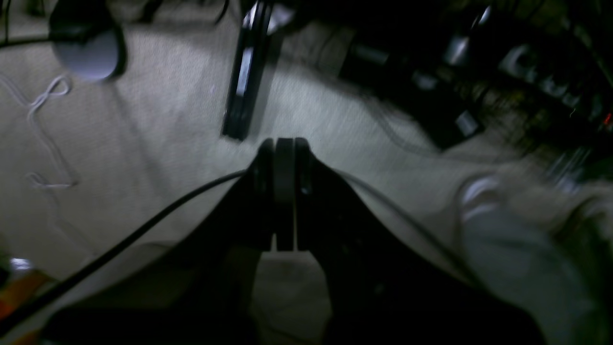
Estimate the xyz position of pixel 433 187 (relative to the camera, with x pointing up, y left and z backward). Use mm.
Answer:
(-13, -114, -236)

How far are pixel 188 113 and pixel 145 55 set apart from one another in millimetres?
55

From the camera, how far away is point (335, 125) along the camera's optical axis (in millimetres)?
222

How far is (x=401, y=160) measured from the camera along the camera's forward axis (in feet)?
0.753

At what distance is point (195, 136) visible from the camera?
24.3 cm

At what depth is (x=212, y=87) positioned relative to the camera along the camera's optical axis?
0.724 ft

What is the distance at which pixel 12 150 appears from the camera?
0.893 feet

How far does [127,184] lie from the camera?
275 millimetres

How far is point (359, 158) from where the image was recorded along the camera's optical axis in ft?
0.766

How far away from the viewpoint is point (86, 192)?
286 mm

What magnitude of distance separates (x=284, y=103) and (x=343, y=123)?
2.05 inches

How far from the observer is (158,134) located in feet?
0.807

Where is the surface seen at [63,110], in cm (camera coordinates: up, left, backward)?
(5.9, 23.0, -24.6)

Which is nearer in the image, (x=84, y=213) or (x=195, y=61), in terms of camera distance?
(x=195, y=61)

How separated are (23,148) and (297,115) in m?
0.293

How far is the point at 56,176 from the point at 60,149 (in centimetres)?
3.6

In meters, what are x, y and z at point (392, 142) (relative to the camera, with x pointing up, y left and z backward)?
(0.026, -0.073, -0.223)

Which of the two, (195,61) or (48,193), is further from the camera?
(48,193)

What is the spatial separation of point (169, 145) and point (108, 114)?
61 millimetres

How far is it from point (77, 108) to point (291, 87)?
205 mm
